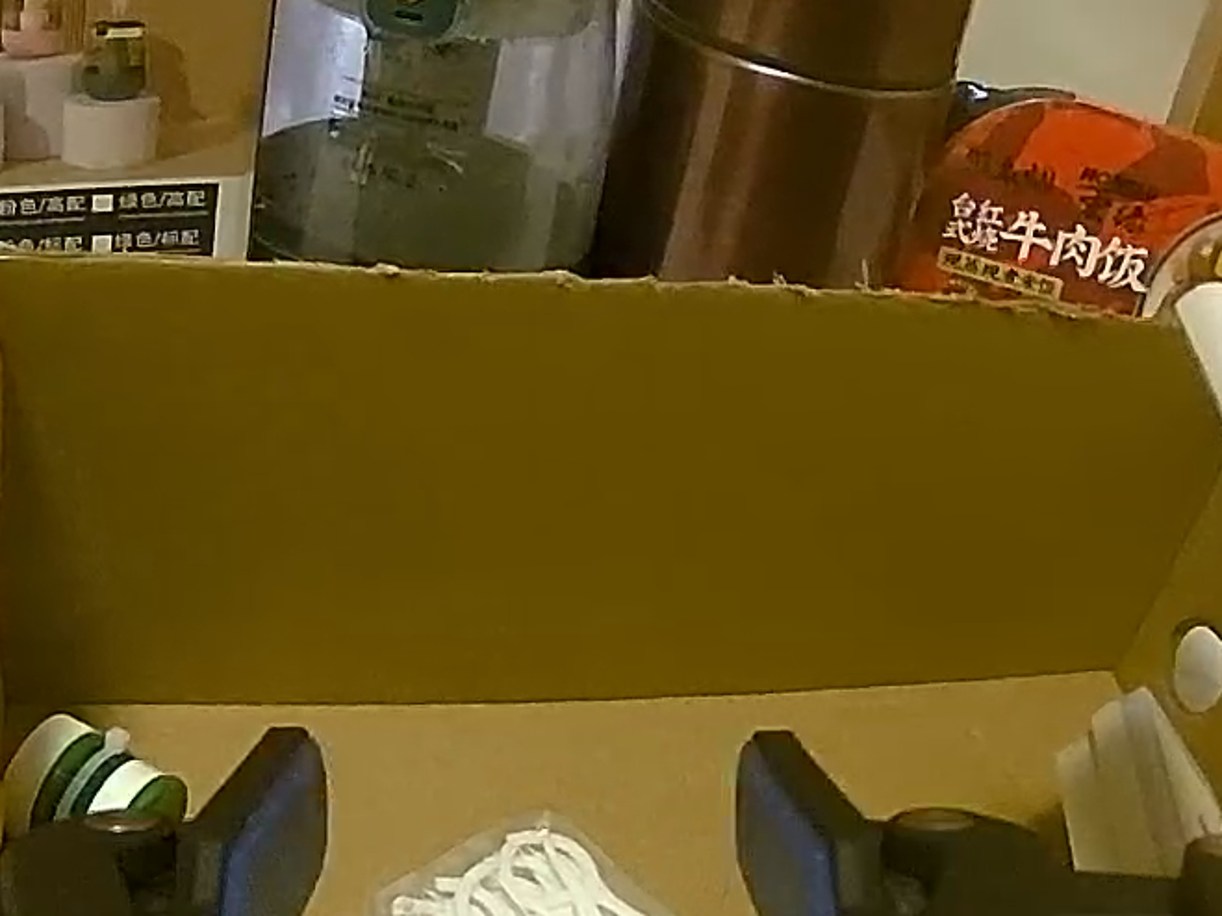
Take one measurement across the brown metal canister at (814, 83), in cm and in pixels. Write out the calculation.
Real size ≈ 10.9 cm
Edge pixels: (629, 41), (949, 114)
Size in pixels = √((949 - 629)² + (114 - 41)²) = 328 px
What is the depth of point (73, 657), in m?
0.318
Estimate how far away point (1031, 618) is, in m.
0.381
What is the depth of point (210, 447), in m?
0.291
